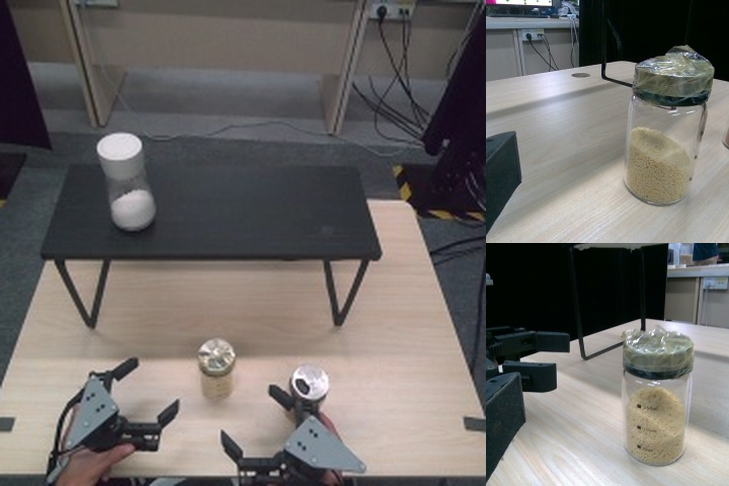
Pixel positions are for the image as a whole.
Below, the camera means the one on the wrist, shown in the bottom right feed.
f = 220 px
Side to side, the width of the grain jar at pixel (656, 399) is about 2.3 in.
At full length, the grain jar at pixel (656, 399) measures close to 4.7 in.
